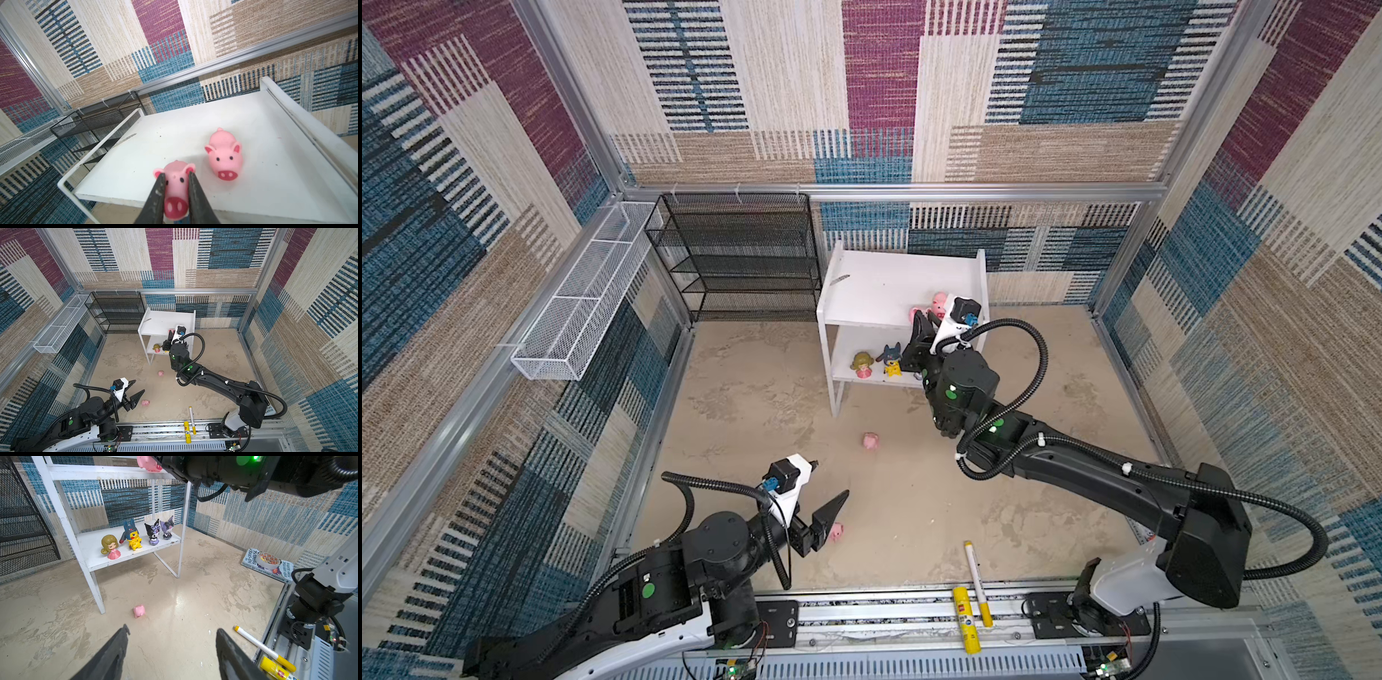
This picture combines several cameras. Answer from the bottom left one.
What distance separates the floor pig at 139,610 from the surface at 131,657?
about 104 millimeters
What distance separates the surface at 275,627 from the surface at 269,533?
about 448 millimeters
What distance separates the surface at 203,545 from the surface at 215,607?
about 403 millimeters
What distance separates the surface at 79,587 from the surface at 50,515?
about 292 millimeters
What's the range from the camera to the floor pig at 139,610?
about 357 millimeters
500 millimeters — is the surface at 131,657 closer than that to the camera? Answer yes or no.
yes
